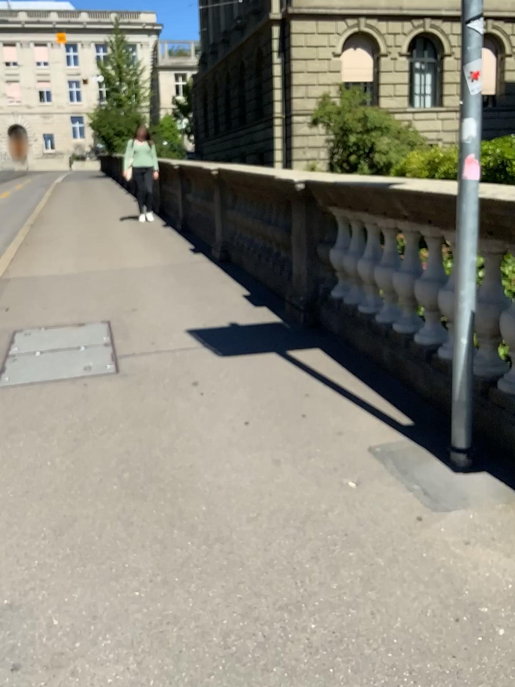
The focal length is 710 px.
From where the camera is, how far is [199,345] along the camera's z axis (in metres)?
4.71

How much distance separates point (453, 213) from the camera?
10.3ft

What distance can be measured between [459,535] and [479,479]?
1.39 feet

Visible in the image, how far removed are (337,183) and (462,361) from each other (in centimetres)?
161

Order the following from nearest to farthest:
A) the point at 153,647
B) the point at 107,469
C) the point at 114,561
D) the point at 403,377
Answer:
the point at 153,647
the point at 114,561
the point at 107,469
the point at 403,377

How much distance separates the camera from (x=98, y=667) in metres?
1.88

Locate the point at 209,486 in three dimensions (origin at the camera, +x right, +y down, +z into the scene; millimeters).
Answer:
(-190, 565, 2827)

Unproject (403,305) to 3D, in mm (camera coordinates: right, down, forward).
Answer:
(798, -208, 3884)

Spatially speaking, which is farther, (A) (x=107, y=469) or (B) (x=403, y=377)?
(B) (x=403, y=377)

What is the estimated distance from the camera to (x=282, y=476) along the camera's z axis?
2876 mm

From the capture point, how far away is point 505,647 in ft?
6.25

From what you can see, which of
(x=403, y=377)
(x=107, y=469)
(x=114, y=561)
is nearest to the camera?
(x=114, y=561)

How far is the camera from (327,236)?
4863 millimetres

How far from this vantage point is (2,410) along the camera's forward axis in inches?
146

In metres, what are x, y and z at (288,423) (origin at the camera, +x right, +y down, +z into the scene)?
(0.15, 0.38, 3.39)

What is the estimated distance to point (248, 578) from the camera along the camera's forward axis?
223 centimetres

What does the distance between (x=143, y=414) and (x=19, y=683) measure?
1.82 meters

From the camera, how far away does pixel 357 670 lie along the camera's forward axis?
184 cm

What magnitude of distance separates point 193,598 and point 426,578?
0.71 m

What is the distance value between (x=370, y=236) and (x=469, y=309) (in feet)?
4.08

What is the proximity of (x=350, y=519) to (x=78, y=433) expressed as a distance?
4.81 ft

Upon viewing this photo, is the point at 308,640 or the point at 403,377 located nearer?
the point at 308,640
